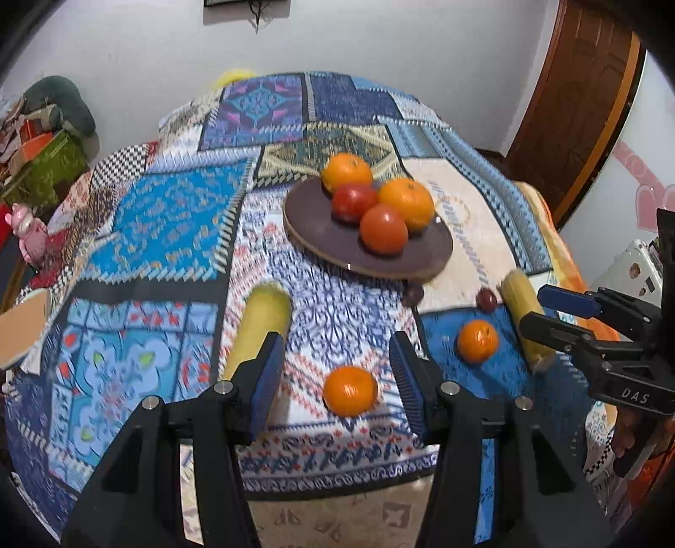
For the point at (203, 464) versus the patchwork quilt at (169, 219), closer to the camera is the point at (203, 464).
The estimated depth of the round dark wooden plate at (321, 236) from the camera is twenty-six centimetres.
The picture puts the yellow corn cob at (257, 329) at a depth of seventeen centimetres.
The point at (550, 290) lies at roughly sixteen centimetres from the camera.
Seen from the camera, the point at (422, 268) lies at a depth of twenty-four centimetres.
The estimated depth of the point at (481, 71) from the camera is one hundred eighteen centimetres.
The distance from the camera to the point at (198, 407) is six centimetres.
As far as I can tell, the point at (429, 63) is one hundred twelve centimetres from the camera.
